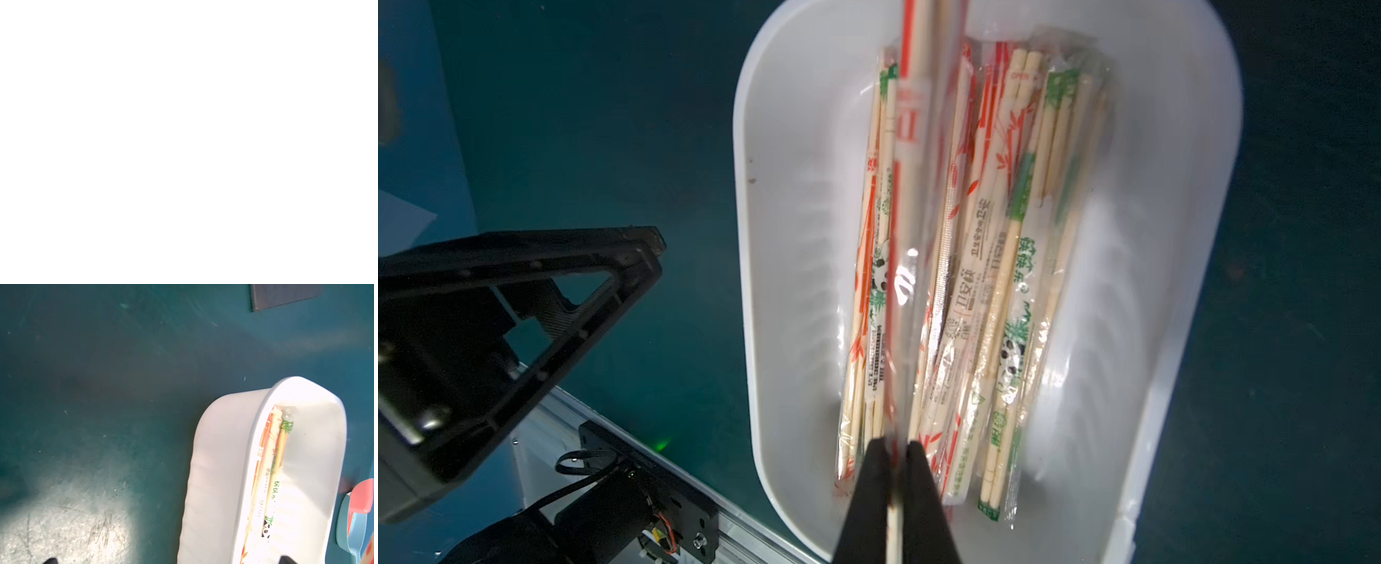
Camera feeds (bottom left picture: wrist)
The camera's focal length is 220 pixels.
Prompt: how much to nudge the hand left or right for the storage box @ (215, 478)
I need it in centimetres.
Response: right by 3.1 cm

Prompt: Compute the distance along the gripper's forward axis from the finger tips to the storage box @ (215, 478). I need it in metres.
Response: about 0.055 m

